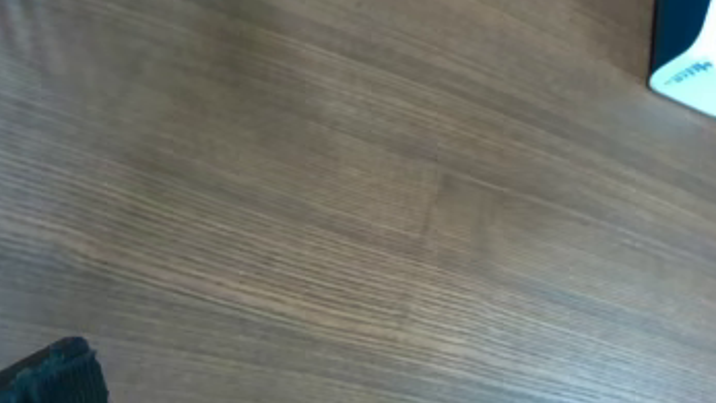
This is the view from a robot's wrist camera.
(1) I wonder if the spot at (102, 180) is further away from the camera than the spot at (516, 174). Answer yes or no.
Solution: No
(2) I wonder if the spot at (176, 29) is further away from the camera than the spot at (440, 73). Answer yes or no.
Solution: No
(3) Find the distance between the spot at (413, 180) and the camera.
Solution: 14.3 inches or so.
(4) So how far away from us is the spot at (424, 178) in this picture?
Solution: 14.4 inches.
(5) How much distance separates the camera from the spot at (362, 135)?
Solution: Depth: 14.0 inches.
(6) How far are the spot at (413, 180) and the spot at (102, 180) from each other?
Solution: 6.0 inches or so.
